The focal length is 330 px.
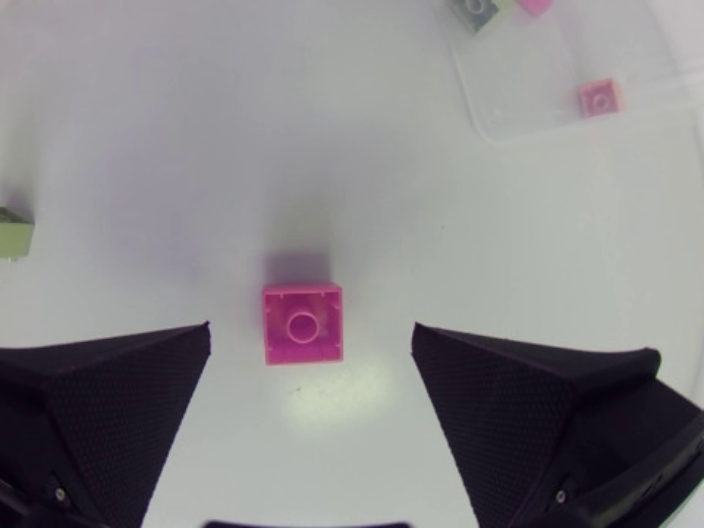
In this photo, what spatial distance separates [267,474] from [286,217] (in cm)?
14.1

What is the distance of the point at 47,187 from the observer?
0.383ft

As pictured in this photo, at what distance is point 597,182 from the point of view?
19.0 cm

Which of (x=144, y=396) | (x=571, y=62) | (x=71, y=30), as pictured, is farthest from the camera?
(x=571, y=62)

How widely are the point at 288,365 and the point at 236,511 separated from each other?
110mm

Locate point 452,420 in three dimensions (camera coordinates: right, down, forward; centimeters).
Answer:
(2.8, 4.3, 8.2)

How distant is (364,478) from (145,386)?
0.511ft

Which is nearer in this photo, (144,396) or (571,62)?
(144,396)

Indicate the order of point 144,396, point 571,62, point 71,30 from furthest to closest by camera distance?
point 571,62, point 71,30, point 144,396

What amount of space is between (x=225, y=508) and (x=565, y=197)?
287 mm

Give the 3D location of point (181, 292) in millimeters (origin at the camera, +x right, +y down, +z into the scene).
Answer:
(-78, 14, 139)

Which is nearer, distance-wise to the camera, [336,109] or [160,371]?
[160,371]

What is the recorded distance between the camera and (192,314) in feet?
0.463

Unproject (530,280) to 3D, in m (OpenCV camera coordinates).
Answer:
(0.107, 0.011, 0.180)

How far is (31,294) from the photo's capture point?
119 mm

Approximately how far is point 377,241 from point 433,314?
0.158 feet

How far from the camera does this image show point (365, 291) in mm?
158

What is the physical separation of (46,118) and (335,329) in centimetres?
19.3

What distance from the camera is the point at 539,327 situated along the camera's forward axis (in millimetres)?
185

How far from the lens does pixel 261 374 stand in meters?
0.151

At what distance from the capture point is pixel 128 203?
0.425ft

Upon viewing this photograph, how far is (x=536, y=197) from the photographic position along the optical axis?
0.578 ft

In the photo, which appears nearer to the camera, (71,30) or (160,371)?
(160,371)
